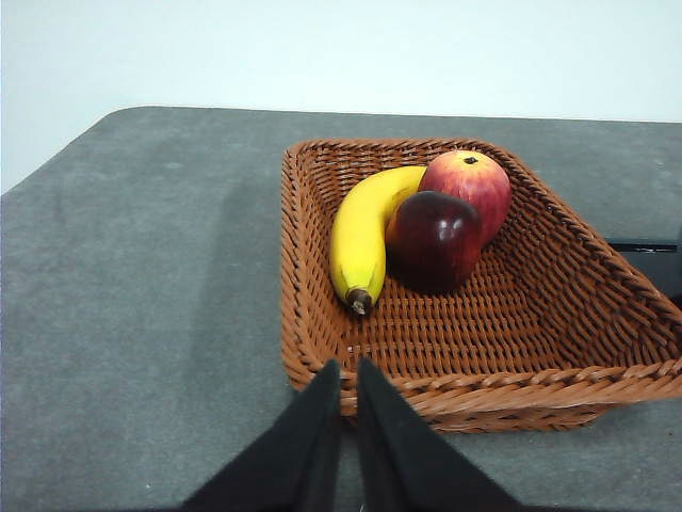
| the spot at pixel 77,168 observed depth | 52cm |
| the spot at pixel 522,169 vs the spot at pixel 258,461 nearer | The spot at pixel 258,461 |
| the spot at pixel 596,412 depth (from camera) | 25cm |
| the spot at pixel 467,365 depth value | 28cm |
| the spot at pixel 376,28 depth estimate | 66cm |
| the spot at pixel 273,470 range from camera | 7cm |
